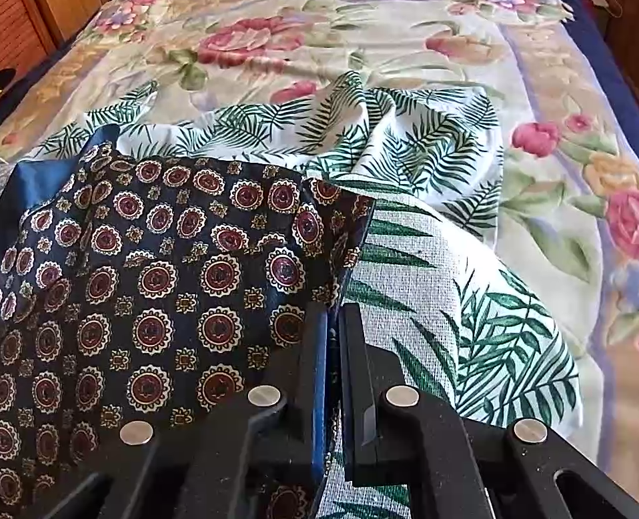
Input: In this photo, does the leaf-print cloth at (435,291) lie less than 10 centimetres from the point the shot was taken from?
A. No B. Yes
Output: A
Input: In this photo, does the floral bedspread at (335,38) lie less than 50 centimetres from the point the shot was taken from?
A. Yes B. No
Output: B
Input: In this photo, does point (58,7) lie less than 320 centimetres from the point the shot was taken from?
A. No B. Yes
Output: B
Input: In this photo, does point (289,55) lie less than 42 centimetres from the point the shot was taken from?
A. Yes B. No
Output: B
